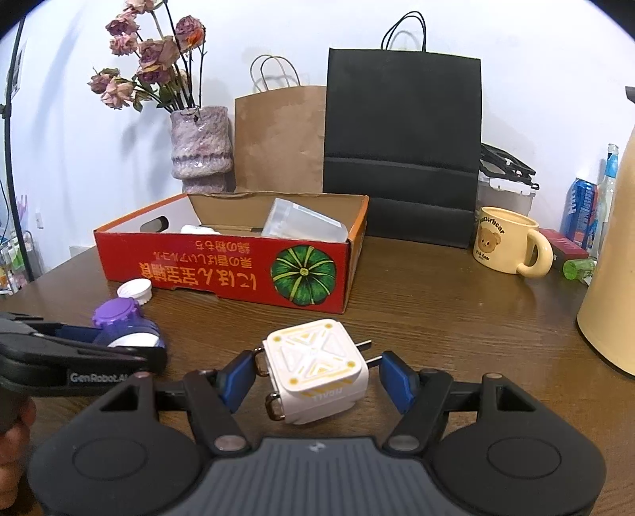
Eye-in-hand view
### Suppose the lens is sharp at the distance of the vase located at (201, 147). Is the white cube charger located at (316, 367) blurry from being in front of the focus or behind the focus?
in front of the focus

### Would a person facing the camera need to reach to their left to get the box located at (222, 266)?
no

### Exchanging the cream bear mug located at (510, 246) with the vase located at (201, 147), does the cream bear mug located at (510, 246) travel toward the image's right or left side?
left

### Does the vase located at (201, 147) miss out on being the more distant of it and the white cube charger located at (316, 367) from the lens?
no

